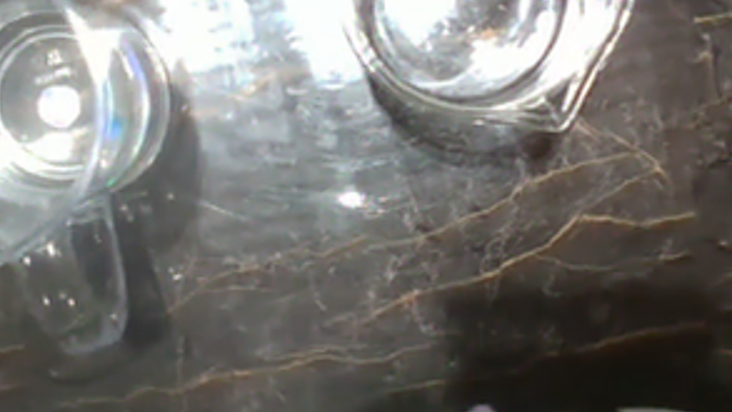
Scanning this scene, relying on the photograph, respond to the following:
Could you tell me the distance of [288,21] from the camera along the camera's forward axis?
0.42 metres

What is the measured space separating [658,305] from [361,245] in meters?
0.11

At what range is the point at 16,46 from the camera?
1.334 feet

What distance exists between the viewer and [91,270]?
0.43 metres

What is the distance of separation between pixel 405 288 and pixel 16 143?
15.3 cm

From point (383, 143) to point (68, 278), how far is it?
0.428 feet

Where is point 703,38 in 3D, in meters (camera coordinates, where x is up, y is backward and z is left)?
(0.062, -0.416, -0.124)

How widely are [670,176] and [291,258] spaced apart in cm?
14.5

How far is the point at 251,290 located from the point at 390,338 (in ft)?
0.18

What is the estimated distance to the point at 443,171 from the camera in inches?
16.68

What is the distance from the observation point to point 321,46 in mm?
421

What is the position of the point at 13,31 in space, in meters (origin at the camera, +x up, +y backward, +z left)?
(0.062, -0.402, 0.125)

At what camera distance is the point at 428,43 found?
1.376 ft

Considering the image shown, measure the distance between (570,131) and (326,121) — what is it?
0.09 meters

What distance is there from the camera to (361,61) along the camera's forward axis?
16.57 inches

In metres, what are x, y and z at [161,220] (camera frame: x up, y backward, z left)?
(-0.006, -0.428, 0.078)

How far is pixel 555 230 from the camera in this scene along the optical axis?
0.42 m

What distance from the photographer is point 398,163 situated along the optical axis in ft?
1.39
